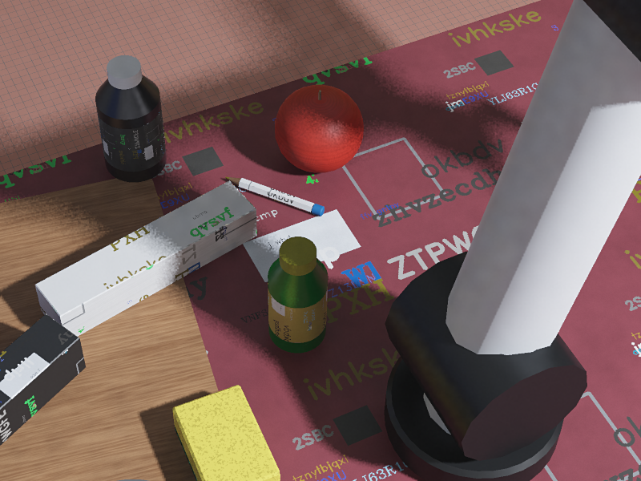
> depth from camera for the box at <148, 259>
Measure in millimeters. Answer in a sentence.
The camera sees the box at <148, 259> at a depth of 1125mm.
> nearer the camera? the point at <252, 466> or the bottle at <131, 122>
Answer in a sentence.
Between the bottle at <131, 122> and the point at <252, 466>, the nearer to the camera turns out to be the point at <252, 466>.
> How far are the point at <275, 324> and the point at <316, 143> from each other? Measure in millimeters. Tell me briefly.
The point at <275, 324> and the point at <316, 143> are 188mm apart.
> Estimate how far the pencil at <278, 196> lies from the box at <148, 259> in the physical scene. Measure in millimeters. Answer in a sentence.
The vector from the box at <148, 259> to the pencil at <278, 196> has a length of 152mm.
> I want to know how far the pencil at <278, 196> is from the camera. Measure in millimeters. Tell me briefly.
Measured from the camera, the pencil at <278, 196> is 1214mm away.
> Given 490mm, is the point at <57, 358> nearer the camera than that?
no
